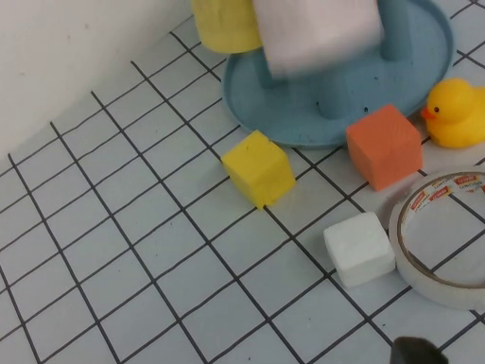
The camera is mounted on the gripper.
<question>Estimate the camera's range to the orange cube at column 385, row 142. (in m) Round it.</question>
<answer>0.37 metres.</answer>
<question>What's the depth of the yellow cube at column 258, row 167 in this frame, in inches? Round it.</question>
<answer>15 inches.</answer>
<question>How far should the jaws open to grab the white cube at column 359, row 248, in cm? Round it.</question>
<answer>4 centimetres.</answer>
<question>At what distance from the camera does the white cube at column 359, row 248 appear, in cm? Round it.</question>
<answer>34 centimetres.</answer>
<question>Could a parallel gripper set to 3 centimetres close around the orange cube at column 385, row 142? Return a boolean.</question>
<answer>False</answer>
